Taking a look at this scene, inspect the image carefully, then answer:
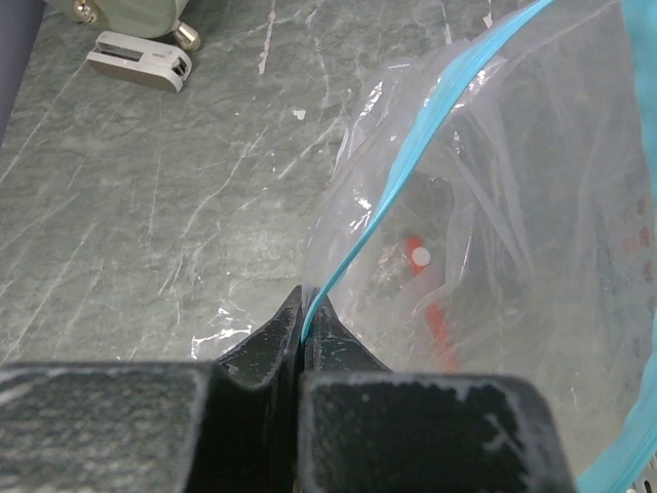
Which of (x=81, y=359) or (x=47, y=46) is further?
(x=47, y=46)

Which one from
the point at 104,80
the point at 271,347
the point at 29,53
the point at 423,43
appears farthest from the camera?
the point at 29,53

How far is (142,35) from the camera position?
0.40 meters

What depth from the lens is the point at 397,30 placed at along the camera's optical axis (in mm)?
400

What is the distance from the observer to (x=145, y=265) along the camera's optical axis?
0.36 m

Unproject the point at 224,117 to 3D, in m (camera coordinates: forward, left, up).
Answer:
(0.397, 0.102, 0.130)

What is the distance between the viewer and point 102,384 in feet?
0.12

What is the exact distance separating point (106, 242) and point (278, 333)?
33.9 cm

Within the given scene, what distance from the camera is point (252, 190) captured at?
1.221 feet

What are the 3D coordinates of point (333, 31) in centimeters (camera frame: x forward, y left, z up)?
(41.0, -0.6, 22.3)

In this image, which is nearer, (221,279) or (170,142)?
(221,279)

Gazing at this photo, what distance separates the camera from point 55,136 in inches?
16.42

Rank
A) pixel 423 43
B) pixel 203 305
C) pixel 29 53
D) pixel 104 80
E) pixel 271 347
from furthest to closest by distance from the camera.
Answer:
pixel 29 53, pixel 104 80, pixel 423 43, pixel 203 305, pixel 271 347

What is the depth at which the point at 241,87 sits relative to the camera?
404 millimetres

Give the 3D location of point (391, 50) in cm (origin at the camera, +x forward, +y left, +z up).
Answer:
(39.4, -6.3, 19.6)

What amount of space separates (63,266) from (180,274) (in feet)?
0.39

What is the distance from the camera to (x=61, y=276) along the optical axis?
14.68 inches

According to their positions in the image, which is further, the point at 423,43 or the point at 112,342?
the point at 423,43

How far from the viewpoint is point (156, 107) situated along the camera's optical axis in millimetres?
411

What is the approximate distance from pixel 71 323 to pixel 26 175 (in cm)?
17.0

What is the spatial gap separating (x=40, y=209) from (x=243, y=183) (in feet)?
0.69

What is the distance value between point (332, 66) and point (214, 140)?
0.14 metres

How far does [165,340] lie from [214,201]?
13.0 cm
